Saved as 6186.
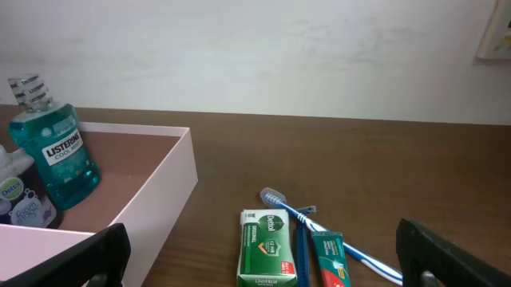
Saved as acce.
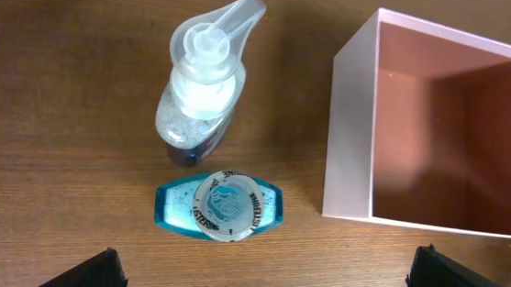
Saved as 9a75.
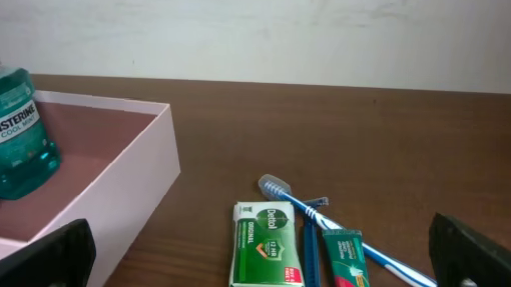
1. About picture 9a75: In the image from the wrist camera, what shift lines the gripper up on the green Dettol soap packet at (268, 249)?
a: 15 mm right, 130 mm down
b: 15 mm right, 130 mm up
a
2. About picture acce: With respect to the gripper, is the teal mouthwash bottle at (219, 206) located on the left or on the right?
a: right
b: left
b
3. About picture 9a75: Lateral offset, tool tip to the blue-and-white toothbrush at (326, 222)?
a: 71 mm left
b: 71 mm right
b
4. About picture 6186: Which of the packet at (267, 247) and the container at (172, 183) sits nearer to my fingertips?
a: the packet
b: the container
a
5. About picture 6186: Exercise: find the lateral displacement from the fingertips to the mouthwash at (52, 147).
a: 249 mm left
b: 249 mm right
a
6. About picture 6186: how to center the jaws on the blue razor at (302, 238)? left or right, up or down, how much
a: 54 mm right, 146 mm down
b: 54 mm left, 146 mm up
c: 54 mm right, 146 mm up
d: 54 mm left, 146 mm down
a
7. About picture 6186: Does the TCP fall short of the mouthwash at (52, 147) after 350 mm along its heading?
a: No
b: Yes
a
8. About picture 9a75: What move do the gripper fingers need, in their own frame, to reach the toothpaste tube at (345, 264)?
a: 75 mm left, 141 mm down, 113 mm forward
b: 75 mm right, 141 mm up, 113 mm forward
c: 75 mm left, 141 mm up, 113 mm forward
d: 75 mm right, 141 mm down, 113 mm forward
d
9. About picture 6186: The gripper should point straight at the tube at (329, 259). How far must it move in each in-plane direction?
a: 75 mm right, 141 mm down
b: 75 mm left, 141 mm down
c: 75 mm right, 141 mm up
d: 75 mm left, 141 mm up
a
